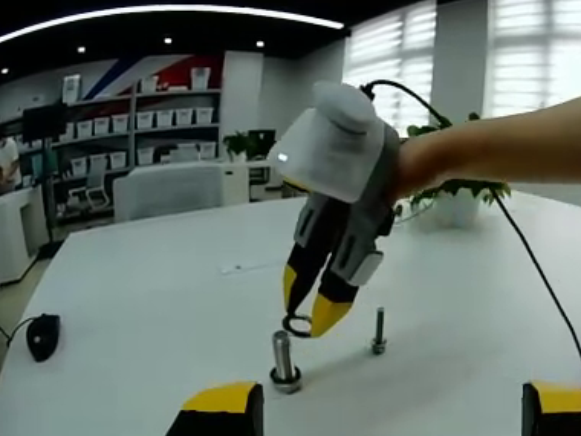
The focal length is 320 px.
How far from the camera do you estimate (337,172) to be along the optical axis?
20.7 cm

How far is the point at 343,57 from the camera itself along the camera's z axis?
4.606 metres

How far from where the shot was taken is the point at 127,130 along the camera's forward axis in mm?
4642

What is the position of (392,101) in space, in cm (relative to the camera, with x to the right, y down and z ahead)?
(119.9, -148.6, 374.6)

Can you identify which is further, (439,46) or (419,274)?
(439,46)

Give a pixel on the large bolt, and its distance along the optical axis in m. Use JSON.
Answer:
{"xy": [286, 364], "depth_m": 0.308}

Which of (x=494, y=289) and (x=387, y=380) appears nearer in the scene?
(x=387, y=380)

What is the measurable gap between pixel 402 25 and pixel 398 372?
4.278m

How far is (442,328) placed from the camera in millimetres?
399

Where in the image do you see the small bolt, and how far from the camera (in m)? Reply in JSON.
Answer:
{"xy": [378, 332], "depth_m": 0.359}

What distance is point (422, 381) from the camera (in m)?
0.301

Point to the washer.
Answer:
[294,325]

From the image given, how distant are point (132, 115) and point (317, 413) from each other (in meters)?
5.438

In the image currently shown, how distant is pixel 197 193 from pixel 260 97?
5164mm

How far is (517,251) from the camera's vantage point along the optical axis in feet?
2.216

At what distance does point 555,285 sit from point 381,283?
14.65 inches

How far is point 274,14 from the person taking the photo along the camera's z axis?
13.075 feet

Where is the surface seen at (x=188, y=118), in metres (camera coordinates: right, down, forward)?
(-1.799, -1.658, 5.152)

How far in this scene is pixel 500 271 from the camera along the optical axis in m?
0.567

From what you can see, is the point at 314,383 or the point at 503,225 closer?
the point at 314,383
